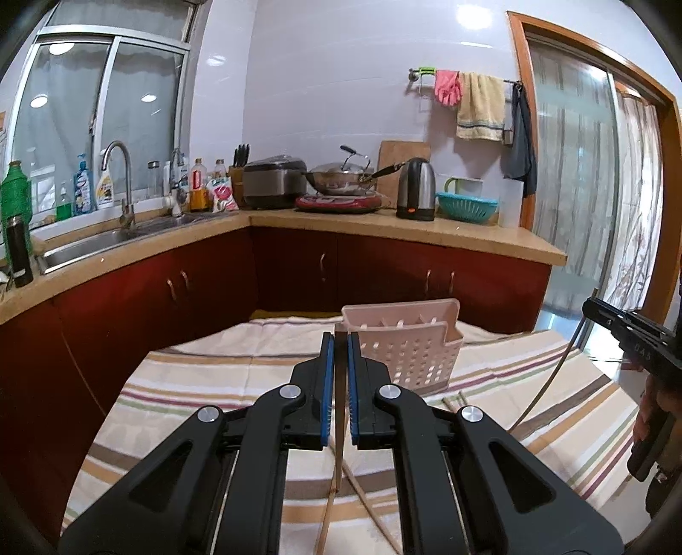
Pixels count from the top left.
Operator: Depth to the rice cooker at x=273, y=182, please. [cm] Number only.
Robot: 105.2
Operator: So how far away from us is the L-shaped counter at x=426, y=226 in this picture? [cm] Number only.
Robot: 81.2
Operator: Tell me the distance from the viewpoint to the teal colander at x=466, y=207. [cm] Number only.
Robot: 93.7
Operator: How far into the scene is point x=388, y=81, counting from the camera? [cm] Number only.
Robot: 109.8
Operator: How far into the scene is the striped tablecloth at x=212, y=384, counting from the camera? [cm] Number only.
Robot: 38.7
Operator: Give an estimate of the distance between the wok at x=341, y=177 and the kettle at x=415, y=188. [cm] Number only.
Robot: 30.4
